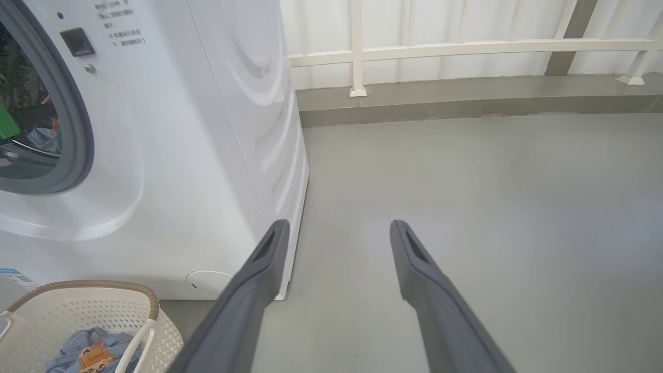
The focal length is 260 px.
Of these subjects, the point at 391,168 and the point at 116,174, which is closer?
the point at 116,174

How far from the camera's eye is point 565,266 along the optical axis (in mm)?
476

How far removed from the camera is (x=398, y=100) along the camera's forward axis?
974 mm

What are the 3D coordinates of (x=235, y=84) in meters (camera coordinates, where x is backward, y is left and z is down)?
(-0.305, 0.114, -0.122)

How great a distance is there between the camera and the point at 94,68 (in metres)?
0.224

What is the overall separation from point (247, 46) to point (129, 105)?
0.175 metres

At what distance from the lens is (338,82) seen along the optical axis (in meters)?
1.053

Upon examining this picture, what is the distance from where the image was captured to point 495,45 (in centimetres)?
90.6

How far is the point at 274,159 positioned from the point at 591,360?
586mm

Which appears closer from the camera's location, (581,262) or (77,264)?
(77,264)

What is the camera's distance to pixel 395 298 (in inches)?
18.45

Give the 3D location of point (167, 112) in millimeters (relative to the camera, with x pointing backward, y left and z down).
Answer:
(-232, 150, -68)

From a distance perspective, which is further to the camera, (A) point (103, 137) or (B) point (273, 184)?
(B) point (273, 184)

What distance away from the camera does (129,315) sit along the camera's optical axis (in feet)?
1.442

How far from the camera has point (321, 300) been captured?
482 mm

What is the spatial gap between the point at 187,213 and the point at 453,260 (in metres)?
0.487

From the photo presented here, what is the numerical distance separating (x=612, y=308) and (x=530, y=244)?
0.159 metres
